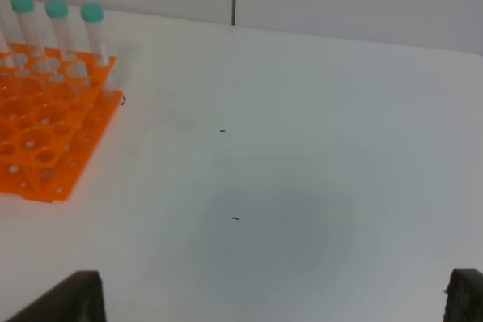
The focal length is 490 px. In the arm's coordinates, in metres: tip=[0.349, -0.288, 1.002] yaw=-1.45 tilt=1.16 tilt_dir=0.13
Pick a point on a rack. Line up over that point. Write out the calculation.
Rack: at (40, 138)
Spot straight below the gripper: below the picture
Error right in the picture ≈ -0.199 m
Error up in the picture ≈ 0.292 m
Picture right, in the arm's axes = (cos(yaw), sin(yaw)) = (cos(-1.45), sin(-1.45)) = (0.121, -0.993)
Picture up, in the arm's axes = (-sin(yaw), cos(yaw)) = (0.993, 0.121)
Move = error right × picture right + error up × picture up = -0.199 × (0.121, -0.993) + 0.292 × (0.993, 0.121) = (0.266, 0.233) m
Goal = tip + move = (0.349, -0.288) + (0.266, 0.233) = (0.615, -0.055) m
Distance to move = √(0.266² + 0.233²) = 0.354 m
Lined up before moving (within 0.02 m)? 0.354 ≥ 0.02, so no
